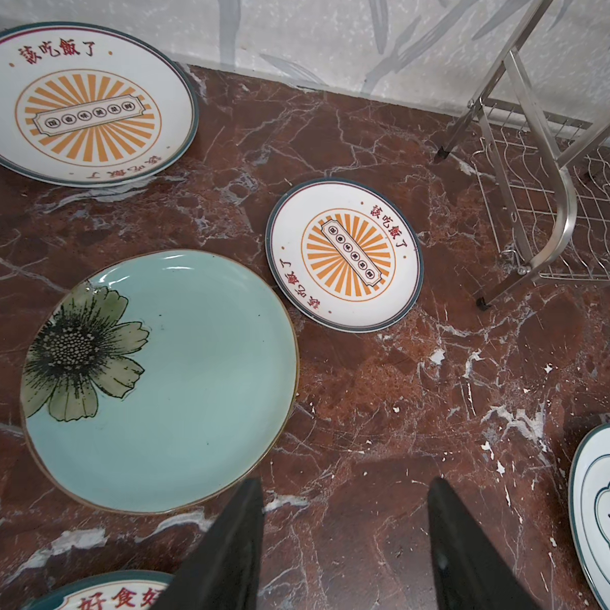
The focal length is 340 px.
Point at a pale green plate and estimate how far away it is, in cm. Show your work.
Position in the image: (181, 380)
Edges: (119, 263), (199, 502)
Span in pixels = sqrt((199 - 119)**2 + (502 - 263)**2) = 252 px
Real span ~ 19.3 cm
Depth = focal length * real span / span in pixels = 340 * 19.3 / 252 = 26.0 cm
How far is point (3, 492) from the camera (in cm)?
23.4
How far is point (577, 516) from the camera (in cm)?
34.7
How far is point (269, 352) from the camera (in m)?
0.312
